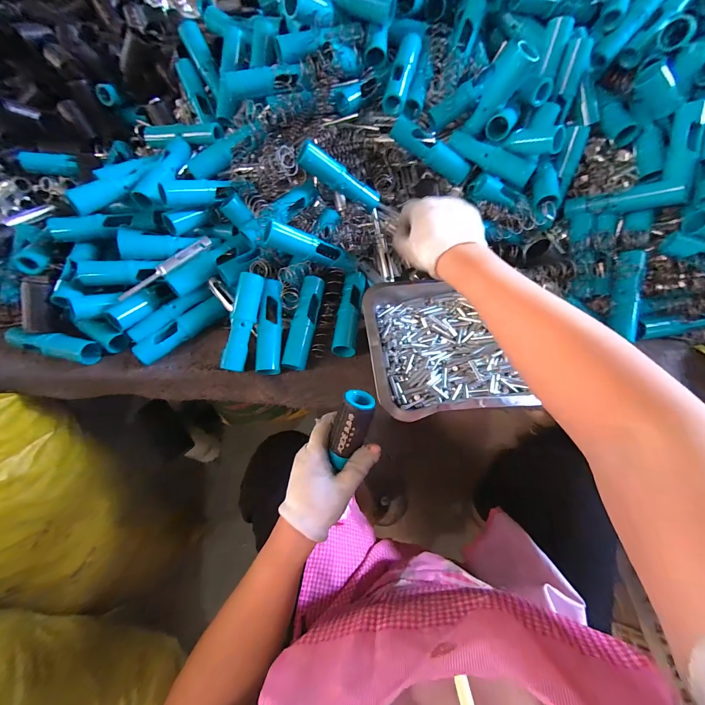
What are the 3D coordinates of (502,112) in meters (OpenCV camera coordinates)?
(0.198, -0.316, 0.421)

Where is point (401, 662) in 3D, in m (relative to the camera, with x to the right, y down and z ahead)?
(0.036, 0.225, 0.226)

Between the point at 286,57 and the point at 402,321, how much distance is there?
14.89 inches

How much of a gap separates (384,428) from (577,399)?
2.448ft

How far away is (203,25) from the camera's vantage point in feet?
1.607

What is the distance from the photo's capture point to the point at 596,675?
0.198 m

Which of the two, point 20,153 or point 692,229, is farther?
point 20,153

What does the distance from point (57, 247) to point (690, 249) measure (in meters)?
0.858

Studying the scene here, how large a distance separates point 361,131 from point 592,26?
35.2cm

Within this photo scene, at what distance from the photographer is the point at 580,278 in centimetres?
42.3

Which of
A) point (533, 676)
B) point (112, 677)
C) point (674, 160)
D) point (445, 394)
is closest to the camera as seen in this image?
point (533, 676)

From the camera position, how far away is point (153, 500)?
70.5 cm

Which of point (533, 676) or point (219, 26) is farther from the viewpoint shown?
point (219, 26)

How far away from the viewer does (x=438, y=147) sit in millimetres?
431

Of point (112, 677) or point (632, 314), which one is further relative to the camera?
point (112, 677)

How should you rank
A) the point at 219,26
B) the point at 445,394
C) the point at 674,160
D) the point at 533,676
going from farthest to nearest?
the point at 219,26 → the point at 674,160 → the point at 445,394 → the point at 533,676

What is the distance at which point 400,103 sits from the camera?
417mm

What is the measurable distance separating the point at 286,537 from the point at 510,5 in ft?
2.381

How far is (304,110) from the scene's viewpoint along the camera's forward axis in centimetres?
43.1

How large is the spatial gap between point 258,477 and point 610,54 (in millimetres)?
795

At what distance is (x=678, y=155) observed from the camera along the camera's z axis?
1.338ft

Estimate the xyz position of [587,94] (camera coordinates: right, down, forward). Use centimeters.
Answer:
(33.0, -36.1, 44.9)

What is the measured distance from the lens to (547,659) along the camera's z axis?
0.676 feet
